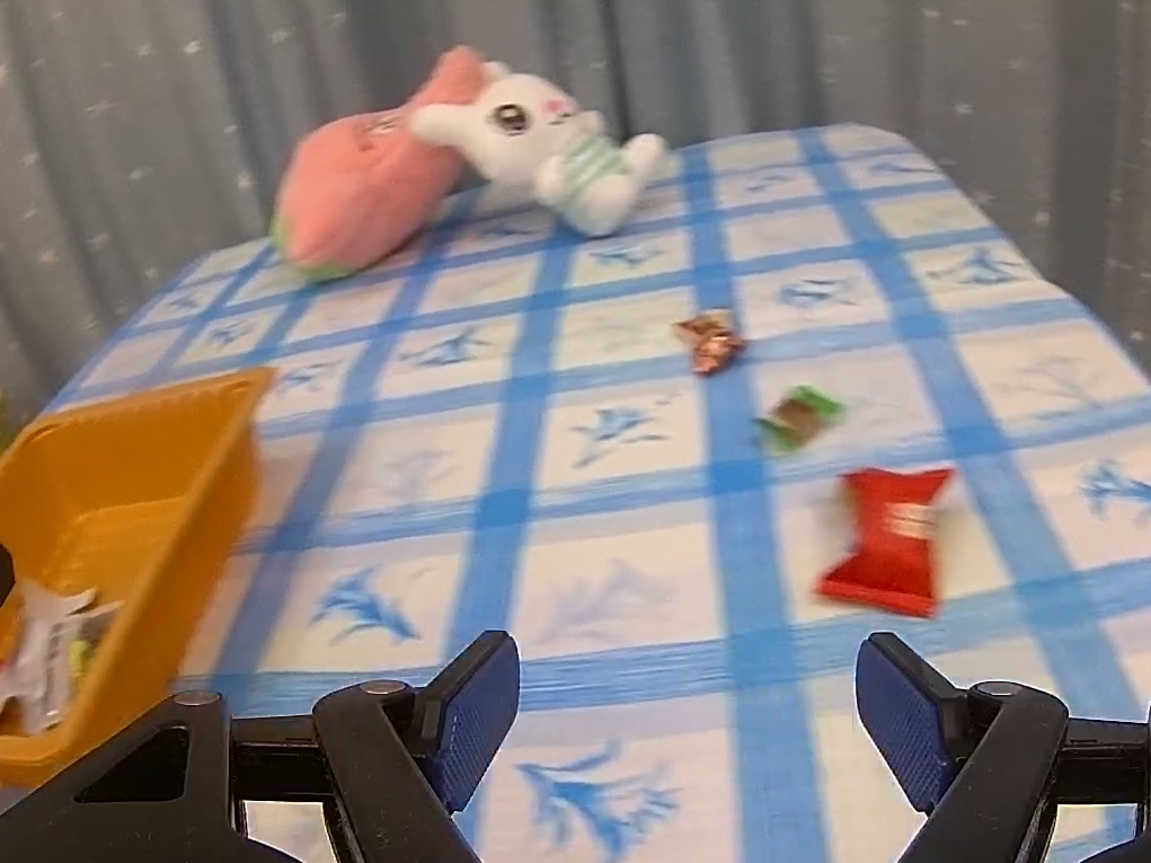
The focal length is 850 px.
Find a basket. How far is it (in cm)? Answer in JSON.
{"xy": [123, 499], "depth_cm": 45.5}
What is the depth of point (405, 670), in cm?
33.0
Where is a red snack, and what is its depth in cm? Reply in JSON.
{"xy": [887, 570], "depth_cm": 31.7}
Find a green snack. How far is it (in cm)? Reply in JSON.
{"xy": [805, 412], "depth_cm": 41.7}
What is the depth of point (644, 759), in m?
0.281
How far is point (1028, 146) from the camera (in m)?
0.880
